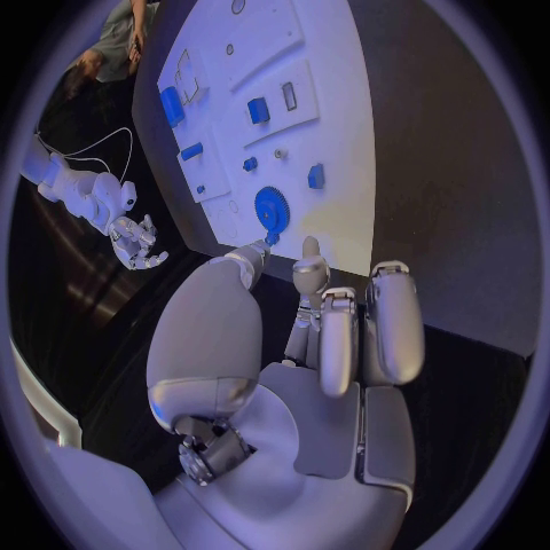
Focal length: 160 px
Q1. By what amount is the surface at (283, 266) deeper than the gear at (270, 211)?
Options: 9 millimetres | 72 millimetres | 36 millimetres | 18 millimetres
A1. 72 millimetres

Q2. What is the depth value of the surface at (342, 268)?
Options: 129 millimetres | 220 millimetres
A2. 220 millimetres

Q3. camera to the surface at (214, 116) distance pls
Options: 182 millimetres | 395 millimetres | 84 millimetres | 855 millimetres
A3. 182 millimetres

Q4. What's the z-distance of the surface at (305, 143) from the camera?
Options: 34 millimetres | 154 millimetres | 56 millimetres | 93 millimetres
A4. 154 millimetres

Q5. Is the surface at (363, 190) nearer than 100 millimetres to the camera or not?
Options: No | Yes
A5. No

Q6. depth from camera for the surface at (185, 125)
Options: 223 millimetres | 319 millimetres
A6. 223 millimetres

Q7. From the camera's point of view, is the surface at (293, 111) more than 200 millimetres away?
Options: No | Yes
A7. No

